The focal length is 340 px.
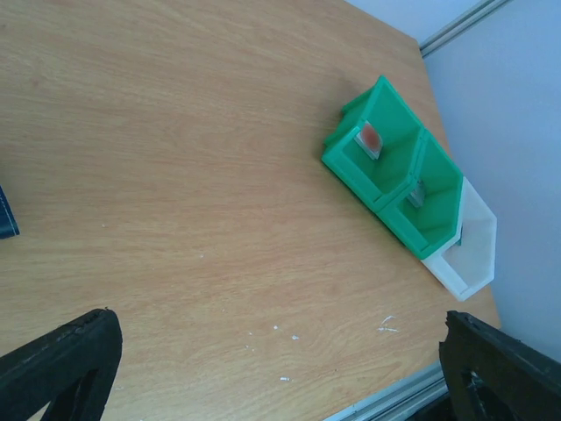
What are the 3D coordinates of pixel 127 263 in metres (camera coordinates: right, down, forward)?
(-0.139, 0.051, 0.316)

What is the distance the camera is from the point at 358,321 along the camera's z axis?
0.467 meters

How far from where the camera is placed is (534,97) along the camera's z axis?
704 mm

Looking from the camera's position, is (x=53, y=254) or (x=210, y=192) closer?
(x=53, y=254)

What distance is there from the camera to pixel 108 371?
0.291 ft

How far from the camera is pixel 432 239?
547mm

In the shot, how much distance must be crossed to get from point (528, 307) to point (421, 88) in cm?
53.2

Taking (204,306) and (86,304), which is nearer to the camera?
(86,304)

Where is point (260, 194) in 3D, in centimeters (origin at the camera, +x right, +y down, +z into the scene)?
(-2.1, -1.7, 43.0)

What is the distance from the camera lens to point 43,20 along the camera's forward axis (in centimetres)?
33.3

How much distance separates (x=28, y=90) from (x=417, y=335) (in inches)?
23.06

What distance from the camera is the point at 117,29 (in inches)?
14.80

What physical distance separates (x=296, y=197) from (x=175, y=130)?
0.580 ft

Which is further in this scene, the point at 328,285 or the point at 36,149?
the point at 328,285

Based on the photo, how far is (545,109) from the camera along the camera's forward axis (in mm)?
688

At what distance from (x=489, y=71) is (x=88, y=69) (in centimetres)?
81.5

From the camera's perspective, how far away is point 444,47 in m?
0.854

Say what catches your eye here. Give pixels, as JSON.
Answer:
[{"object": "greyish card", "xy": [415, 195]}]
